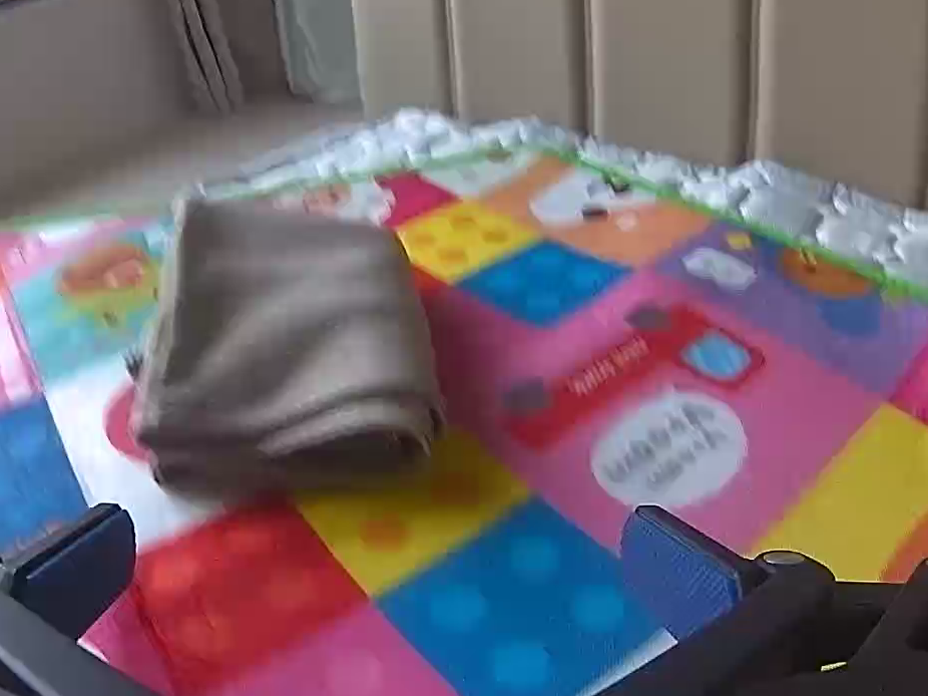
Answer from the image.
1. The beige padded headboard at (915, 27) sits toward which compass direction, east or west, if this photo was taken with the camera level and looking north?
east
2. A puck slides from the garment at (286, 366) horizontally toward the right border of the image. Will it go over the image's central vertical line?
yes
